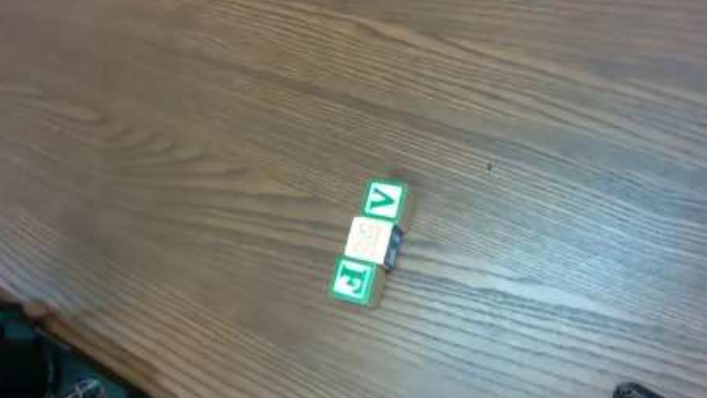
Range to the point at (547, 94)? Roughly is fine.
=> Depth: 15 in.
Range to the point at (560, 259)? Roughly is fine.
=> Depth: 14 in.
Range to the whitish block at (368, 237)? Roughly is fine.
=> Depth: 15 in.
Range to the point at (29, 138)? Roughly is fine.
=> Depth: 22 in.
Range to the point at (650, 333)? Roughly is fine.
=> Depth: 13 in.
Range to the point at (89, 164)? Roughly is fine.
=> Depth: 20 in.
